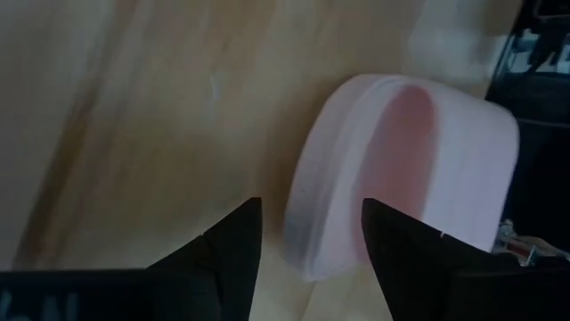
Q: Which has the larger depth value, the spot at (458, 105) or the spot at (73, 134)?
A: spot at (458, 105)
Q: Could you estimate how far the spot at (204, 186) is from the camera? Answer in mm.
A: 101
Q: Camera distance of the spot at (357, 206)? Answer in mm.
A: 128
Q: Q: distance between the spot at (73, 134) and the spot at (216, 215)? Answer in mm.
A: 53
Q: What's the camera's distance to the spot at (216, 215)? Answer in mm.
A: 108
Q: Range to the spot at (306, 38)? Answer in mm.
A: 115
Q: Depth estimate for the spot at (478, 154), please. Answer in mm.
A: 127
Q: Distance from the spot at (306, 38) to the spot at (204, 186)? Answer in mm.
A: 70
